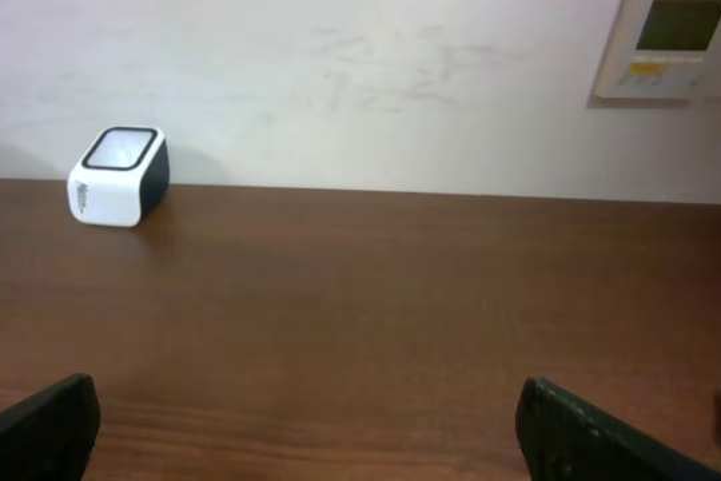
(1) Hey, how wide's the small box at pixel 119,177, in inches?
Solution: 4.7 inches
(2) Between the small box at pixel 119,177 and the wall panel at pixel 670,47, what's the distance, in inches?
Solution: 26.0 inches
